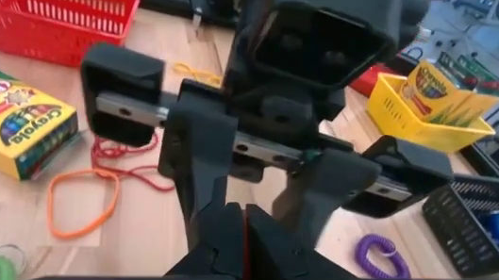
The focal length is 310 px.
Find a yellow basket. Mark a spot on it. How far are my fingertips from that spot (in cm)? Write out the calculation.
Where the fingertips would meet: pixel (246, 214), depth ≈ 10.9 cm
Yellow basket: pixel (444, 138), depth ≈ 42.3 cm
Ahead = object depth - fingertip depth = 42.3 - 10.9 = 31.4 cm
Right of the fingertips ≈ 30.7 cm
Down from the fingertips ≈ -5.3 cm
Total distance = sqrt(ahead^2 + right^2 + down^2) = sqrt(31.4^2 + 30.7^2 + (-5.3)^2) = 44.2 cm
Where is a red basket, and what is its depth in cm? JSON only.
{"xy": [44, 25], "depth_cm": 30.6}
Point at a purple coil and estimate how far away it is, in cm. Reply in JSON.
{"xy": [372, 240], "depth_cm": 29.6}
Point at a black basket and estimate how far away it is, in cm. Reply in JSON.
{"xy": [474, 195], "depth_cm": 36.0}
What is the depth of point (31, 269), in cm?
20.4
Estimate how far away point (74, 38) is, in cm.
31.6
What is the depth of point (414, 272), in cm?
29.7
